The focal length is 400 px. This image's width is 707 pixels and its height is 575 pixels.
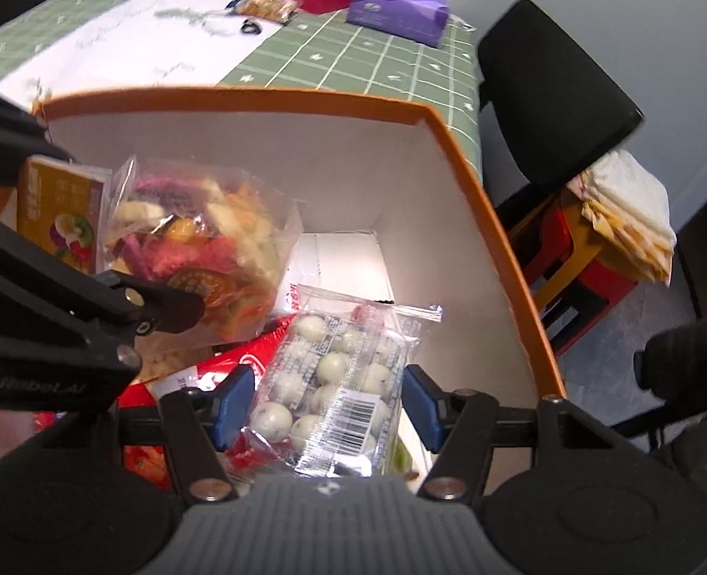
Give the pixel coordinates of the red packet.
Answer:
(250,361)

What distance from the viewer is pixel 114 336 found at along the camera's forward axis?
3.79 inches

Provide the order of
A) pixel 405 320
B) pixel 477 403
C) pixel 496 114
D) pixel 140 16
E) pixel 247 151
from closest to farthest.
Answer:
pixel 477 403
pixel 405 320
pixel 247 151
pixel 140 16
pixel 496 114

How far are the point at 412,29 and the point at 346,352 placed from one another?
1.872 feet

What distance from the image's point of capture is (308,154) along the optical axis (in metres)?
0.22

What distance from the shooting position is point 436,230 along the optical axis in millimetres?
207

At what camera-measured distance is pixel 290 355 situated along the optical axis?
14.7 centimetres

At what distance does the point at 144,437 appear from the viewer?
79mm

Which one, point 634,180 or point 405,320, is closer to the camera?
point 405,320

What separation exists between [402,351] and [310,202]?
0.14 m

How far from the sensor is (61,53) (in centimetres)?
35.3

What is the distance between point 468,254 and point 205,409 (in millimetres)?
132

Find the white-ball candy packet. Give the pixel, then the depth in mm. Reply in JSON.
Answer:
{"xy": [335, 373], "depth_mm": 140}

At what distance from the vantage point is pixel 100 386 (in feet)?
0.25

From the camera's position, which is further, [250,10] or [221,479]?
[250,10]

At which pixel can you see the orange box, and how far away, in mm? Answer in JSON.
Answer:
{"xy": [491, 217], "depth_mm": 164}

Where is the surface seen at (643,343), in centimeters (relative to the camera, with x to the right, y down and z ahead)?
(124.9, 24.5, 138.5)

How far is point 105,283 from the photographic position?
10.4cm

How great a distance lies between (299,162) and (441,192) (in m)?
0.08

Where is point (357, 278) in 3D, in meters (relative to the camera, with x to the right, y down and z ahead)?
(0.003, -0.006, 0.272)
